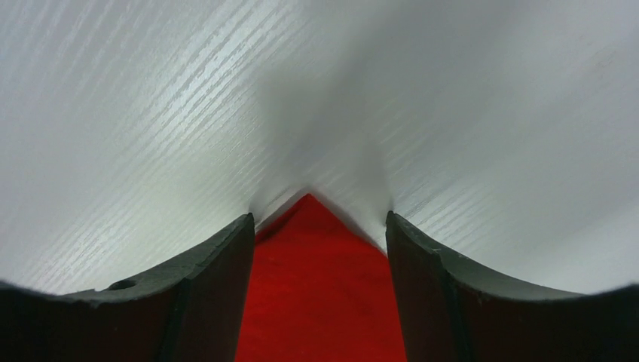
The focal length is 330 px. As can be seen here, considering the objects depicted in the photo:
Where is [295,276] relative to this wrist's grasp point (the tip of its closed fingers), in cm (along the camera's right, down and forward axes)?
(-1.3, 3.0, 1.7)

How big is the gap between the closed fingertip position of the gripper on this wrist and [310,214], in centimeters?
0.6

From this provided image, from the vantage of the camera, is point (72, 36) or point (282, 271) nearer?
point (72, 36)

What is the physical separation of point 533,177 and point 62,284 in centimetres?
23.9

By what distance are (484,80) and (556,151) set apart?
47mm

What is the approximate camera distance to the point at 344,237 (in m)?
0.155

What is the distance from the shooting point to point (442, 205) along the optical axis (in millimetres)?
147

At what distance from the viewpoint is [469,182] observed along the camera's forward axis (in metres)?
0.141

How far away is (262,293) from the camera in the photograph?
17.2 cm

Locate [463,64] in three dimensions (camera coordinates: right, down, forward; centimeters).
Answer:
(5.0, -4.3, 11.8)

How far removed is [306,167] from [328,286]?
6.9 centimetres

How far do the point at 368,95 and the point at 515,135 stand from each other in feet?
0.205

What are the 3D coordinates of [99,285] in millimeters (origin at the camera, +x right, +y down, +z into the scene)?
(-120, 55, 172)

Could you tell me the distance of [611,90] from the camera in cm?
12.2

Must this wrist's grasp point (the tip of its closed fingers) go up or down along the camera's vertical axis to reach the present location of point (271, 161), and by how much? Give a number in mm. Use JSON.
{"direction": "up", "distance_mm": 27}

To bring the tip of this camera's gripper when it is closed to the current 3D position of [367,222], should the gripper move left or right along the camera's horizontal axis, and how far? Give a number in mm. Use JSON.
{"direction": "right", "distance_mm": 22}

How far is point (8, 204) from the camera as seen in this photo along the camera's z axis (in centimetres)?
14.9

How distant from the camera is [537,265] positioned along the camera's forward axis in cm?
16.3

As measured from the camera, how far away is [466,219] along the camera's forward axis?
150mm

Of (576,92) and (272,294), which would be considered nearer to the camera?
(576,92)

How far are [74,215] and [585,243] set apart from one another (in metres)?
0.244

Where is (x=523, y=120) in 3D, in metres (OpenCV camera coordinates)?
(0.078, -0.025, 0.128)

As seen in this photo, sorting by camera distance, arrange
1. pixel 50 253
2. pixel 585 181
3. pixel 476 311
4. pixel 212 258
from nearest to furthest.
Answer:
pixel 476 311
pixel 212 258
pixel 585 181
pixel 50 253

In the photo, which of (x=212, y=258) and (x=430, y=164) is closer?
(x=212, y=258)

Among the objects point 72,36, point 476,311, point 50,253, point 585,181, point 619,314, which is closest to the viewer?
point 619,314

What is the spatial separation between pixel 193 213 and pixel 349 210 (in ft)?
0.235

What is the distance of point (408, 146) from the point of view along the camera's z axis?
0.134 m
